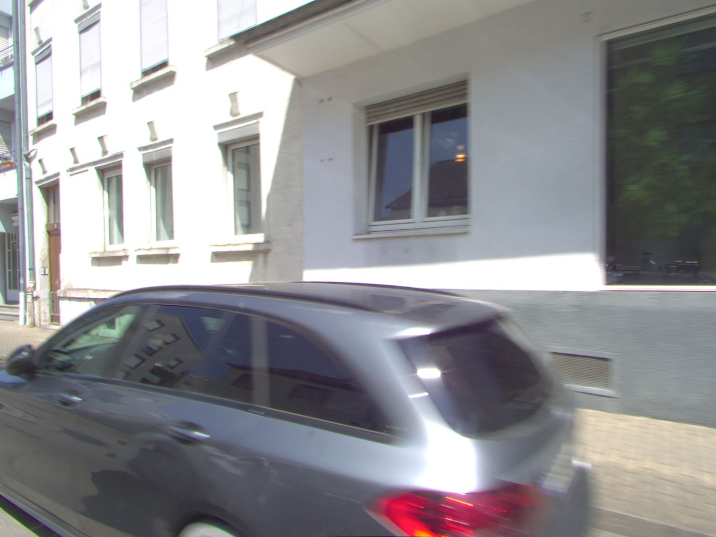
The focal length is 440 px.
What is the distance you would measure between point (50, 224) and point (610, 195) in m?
13.2

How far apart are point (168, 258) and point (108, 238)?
2833 millimetres

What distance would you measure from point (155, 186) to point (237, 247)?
310 cm

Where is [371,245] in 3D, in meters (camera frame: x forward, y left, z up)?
(5.71, -0.18, 0.29)

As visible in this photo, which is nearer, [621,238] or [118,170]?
[621,238]

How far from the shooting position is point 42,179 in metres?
11.9

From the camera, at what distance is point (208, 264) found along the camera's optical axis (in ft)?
25.7

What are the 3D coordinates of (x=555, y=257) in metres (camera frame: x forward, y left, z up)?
(4.38, -2.00, 0.11)

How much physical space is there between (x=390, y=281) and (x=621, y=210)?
271 centimetres

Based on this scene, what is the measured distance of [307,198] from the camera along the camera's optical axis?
20.9ft

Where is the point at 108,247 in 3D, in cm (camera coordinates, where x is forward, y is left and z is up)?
(1030, 570, 46)

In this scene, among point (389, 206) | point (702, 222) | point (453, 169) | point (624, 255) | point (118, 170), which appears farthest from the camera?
point (118, 170)

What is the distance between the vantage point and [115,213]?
1056cm

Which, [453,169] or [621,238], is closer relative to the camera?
[621,238]

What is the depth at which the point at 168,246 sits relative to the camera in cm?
882

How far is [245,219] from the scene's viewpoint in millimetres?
8112

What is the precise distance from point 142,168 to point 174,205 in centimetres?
149

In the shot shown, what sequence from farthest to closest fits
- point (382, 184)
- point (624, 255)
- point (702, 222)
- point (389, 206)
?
1. point (389, 206)
2. point (382, 184)
3. point (624, 255)
4. point (702, 222)

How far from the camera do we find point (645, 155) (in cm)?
403

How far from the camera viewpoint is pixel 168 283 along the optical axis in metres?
8.52

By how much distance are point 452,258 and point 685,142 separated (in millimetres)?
2459

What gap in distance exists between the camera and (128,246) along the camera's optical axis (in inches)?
369

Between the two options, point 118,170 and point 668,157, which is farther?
point 118,170
